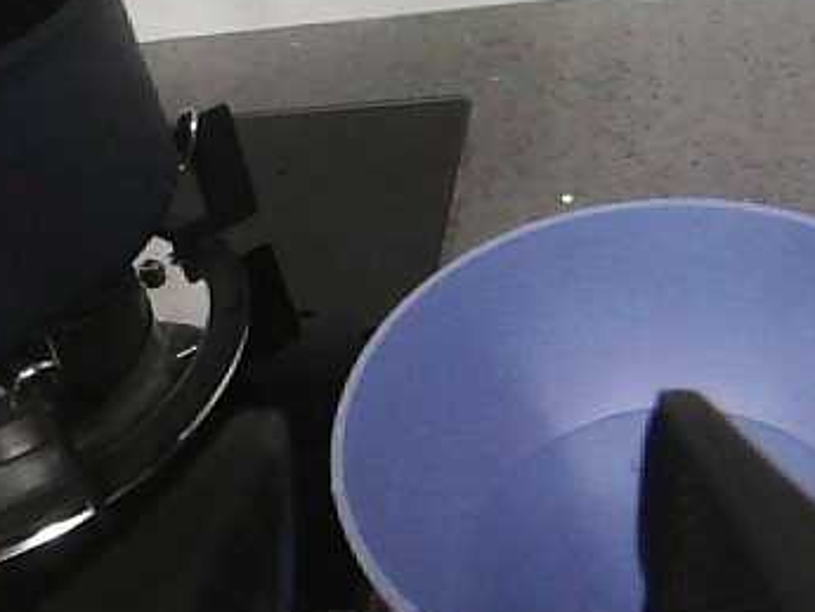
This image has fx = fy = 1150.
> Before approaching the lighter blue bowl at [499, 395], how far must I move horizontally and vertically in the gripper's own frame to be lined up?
Shift 0.4 inches to the right and 4.1 inches down.
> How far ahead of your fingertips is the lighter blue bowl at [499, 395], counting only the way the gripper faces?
That'd be 7.3 inches.
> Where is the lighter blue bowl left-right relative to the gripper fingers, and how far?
Around 0.4 inches to the right.
